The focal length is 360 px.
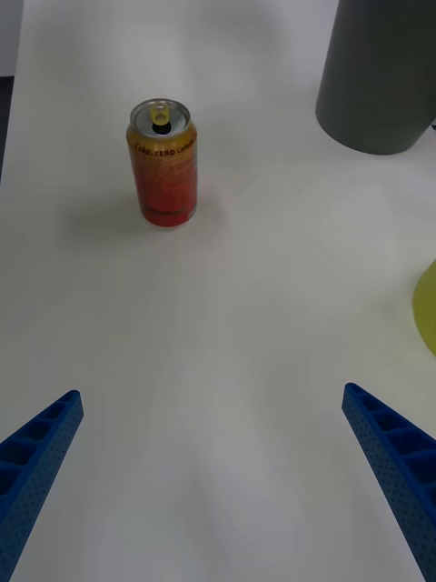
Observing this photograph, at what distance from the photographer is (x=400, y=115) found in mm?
437

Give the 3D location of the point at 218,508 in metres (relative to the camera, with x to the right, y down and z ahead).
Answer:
(0.003, 0.170, 0.280)

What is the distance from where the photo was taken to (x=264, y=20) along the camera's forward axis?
651 mm

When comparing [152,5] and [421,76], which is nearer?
[421,76]

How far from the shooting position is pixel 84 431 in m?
0.295

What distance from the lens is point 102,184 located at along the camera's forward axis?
427 millimetres

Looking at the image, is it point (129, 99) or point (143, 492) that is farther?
point (129, 99)

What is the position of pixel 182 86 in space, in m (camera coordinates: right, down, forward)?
(-0.049, -0.313, 0.537)

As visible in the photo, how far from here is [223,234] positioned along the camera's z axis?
41.0 cm

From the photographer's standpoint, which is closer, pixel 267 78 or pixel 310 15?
pixel 267 78

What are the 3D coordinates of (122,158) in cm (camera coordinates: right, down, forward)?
(-11.7, -17.2, 45.2)

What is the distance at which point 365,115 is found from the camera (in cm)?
45.0

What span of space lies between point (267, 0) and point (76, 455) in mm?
837

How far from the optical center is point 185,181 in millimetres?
352

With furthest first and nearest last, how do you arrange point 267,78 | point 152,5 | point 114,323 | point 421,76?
point 152,5 > point 267,78 > point 421,76 > point 114,323

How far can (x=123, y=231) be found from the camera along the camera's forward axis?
0.397 meters

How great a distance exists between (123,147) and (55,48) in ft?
0.829

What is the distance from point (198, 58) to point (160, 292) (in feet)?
1.433

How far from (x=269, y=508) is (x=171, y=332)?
0.172m

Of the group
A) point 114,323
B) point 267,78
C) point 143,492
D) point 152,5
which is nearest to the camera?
point 143,492

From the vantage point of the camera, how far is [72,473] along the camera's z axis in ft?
0.919

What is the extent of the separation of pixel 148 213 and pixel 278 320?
0.590ft

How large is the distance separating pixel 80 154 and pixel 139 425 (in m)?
0.339
